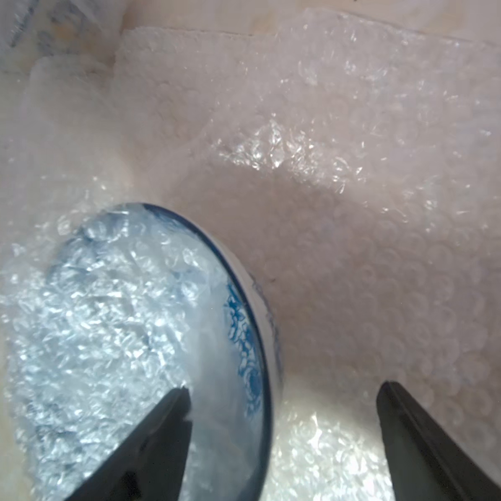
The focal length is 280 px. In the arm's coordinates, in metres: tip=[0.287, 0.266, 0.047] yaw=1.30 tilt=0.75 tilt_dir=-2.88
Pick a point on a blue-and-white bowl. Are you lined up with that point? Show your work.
Blue-and-white bowl: pixel (241, 330)
Where the gripper would land if lowered straight down: (288, 405)
Error right in the picture ≈ -0.008 m
Error up in the picture ≈ 0.025 m
Picture right, in the arm's axes = (cos(yaw), sin(yaw)) = (cos(1.30), sin(1.30)) = (0.267, 0.964)
Picture up, in the arm's axes = (-sin(yaw), cos(yaw)) = (-0.964, 0.267)
Move = error right × picture right + error up × picture up = -0.008 × (0.267, 0.964) + 0.025 × (-0.964, 0.267) = (-0.026, -0.001) m
New position = tip + move = (0.287, 0.266) + (-0.026, -0.001) = (0.261, 0.265) m
Distance to move = √((-0.026)² + (-0.001)²) = 0.026 m
Lined up (within 0.02 m)? 0.026 ≥ 0.02, so no
